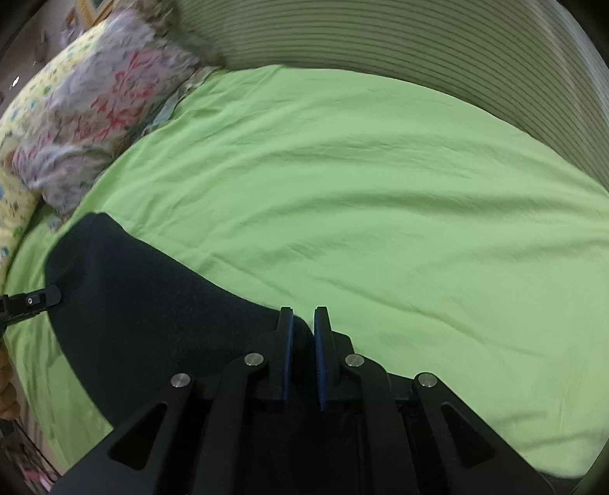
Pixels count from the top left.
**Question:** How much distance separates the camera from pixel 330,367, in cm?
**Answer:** roughly 7.5 centimetres

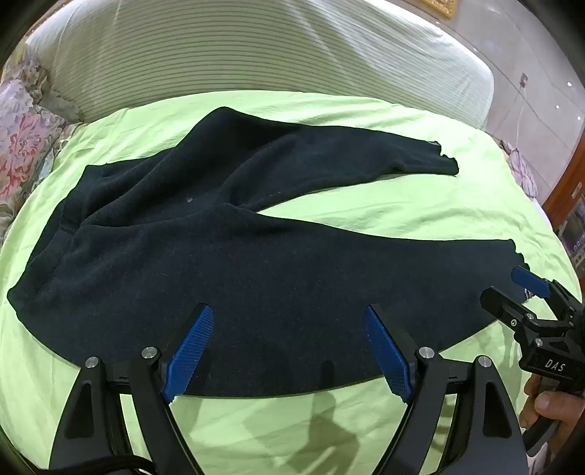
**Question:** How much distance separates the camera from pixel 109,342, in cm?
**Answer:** roughly 14.2 centimetres

